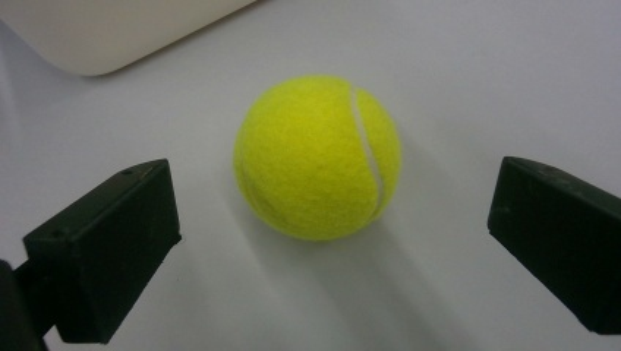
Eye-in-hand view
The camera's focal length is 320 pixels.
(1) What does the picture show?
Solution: A yellow-green tennis ball sits on a pale surface between two dark gripper fingers.
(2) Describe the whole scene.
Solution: A bright yellow-green tennis ball rests on a plain, pale surface and casts a soft shadow. Dark gripper fingers are visible at the left and right edges. Part of an off-white object with a rounded corner shows at the top left.
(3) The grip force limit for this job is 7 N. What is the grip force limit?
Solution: The grip force limit is 7 N.
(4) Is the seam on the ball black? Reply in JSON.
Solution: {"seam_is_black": false, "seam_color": "white"}
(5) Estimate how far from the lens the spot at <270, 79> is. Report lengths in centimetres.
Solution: 19.7 cm.
